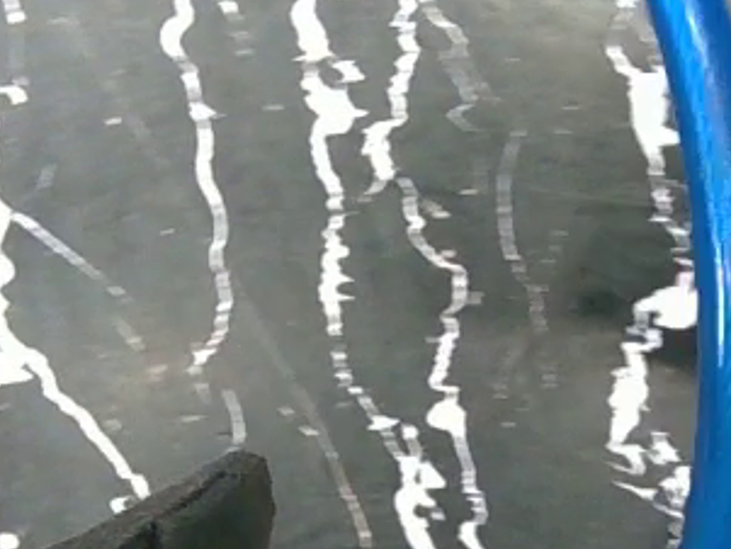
(1) Can you tell how far the spot at pixel (472, 71) is from the camera? Tell me briefly.
Solution: 21.2 cm from the camera.
(2) Checking: how far is the spot at pixel (528, 319) from my camera right now? Tell me briefly.
Solution: About 22.0 cm.
(3) Work out how far the spot at pixel (426, 355) is from the camera's viewpoint. Tell me briefly.
Solution: It's about 23.0 cm away.
